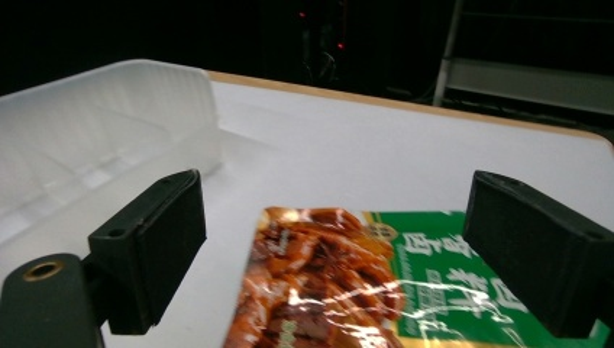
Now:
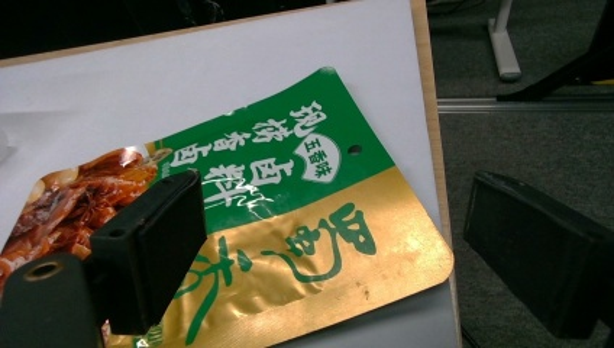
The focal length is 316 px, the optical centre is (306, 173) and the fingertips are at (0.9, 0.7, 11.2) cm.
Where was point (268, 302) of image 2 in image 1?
out of view
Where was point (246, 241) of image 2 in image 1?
out of view
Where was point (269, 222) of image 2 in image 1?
out of view
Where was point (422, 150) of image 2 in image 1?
out of view
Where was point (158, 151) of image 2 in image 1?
[378, 225]
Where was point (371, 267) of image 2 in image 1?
out of view
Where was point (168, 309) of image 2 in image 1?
out of view
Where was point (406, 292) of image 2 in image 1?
out of view
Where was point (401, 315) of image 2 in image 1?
out of view
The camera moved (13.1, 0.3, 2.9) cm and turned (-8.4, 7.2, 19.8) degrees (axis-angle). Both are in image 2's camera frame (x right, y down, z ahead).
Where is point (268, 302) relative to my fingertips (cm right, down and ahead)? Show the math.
Same point in image 1: out of view, so can't triangulate
Depth by eye ≈ 12.9 cm
Right of the camera = (x − centre x) × depth / focal length = (268 − 306) × 12.9 / 316 = -1.6 cm
Down from the camera = (y − centre y) × depth / focal length = (302 − 173) × 12.9 / 316 = 5.3 cm
From the fingertips = (right, down, depth) − fingertips = (-1.6, 5.3, 12.9) − (0.9, 0.7, 11.2) = (-2.5, 4.6, 1.7) cm
Between the fingers? no
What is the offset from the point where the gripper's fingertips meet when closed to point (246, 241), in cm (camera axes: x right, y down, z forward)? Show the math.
Same point in image 1: out of view, so can't triangulate
Depth by eye ≈ 15.0 cm
Right of the camera = (x − centre x) × depth / focal length = (246 − 306) × 15.0 / 316 = -2.8 cm
Down from the camera = (y − centre y) × depth / focal length = (241 − 173) × 15.0 / 316 = 3.2 cm
From the fingertips = (right, down, depth) − fingertips = (-2.8, 3.2, 15.0) − (0.9, 0.7, 11.2) = (-3.7, 2.5, 3.8) cm
Between the fingers? no
